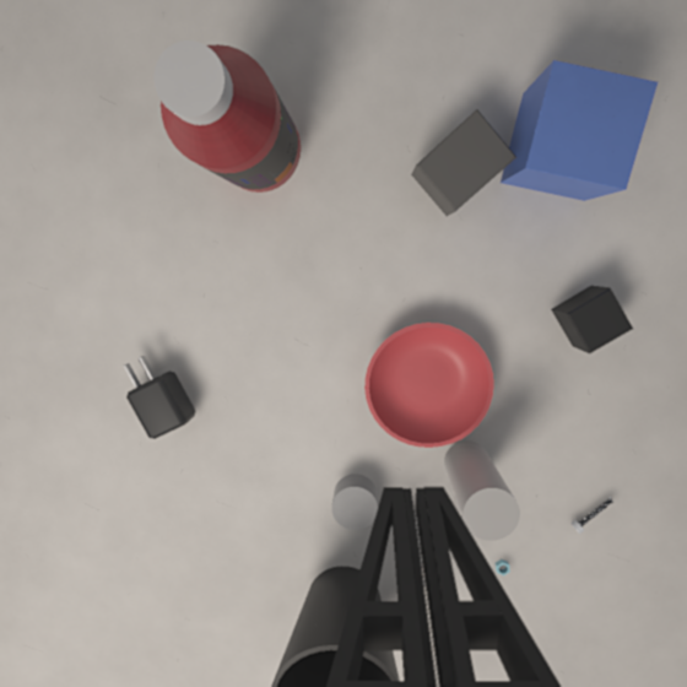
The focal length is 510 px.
1. Work out which of the block at (463, 163) and the charger at (158, 401) is closer to the camera. Tell me briefly.
The block, it seems.
2. Estimate the distance from the camera to the cylinder at (481, 492). Tell me briefly.
Estimated at 11.8in.
3. Which is closer to where the photo was taken from, the cube at (591, 318) or the bottle at (226, 114)? Tell me briefly.
Closer: the bottle
